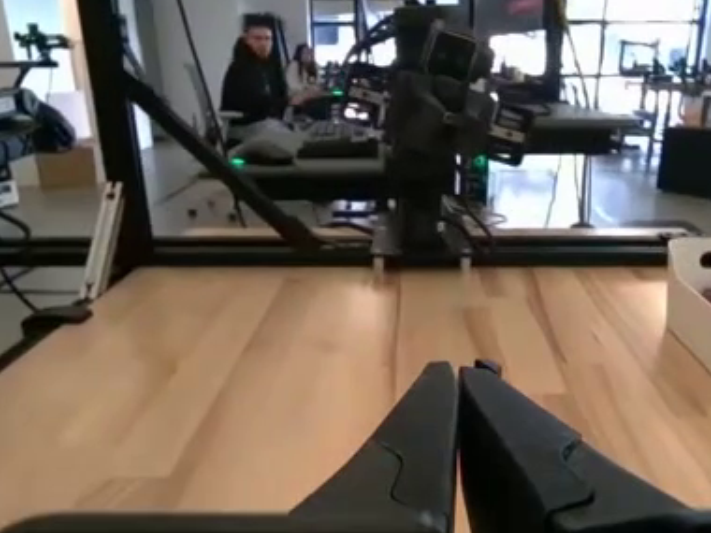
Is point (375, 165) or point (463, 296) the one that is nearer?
point (463, 296)

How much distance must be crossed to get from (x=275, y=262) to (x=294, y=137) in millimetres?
593

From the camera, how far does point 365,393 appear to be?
18.69 inches

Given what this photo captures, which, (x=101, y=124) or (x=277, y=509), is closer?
(x=277, y=509)

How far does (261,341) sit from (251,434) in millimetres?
150

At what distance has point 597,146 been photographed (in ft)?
3.436

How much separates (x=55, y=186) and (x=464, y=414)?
18.516ft

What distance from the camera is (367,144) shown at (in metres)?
1.159

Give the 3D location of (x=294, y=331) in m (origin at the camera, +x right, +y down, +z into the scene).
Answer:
(-0.057, 0.063, 0.585)

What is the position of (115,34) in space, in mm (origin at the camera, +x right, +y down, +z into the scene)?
(-267, -259, 700)

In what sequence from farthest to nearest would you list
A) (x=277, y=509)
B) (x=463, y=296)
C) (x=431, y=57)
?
(x=463, y=296), (x=431, y=57), (x=277, y=509)

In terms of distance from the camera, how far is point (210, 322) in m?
0.616

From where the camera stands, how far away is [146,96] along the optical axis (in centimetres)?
72.1

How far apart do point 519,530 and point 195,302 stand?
627 millimetres

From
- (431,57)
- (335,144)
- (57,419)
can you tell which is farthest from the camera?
(335,144)

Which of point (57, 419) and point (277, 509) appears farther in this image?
point (57, 419)

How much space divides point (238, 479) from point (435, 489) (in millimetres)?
350

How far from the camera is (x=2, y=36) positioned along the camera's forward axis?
15.425 ft

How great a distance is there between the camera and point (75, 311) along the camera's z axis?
639mm

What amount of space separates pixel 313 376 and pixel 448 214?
333mm

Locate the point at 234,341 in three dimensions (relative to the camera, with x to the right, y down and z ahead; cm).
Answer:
(-11.1, 7.0, 57.2)

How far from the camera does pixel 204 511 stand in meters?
0.357

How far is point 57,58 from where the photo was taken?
15.996 feet
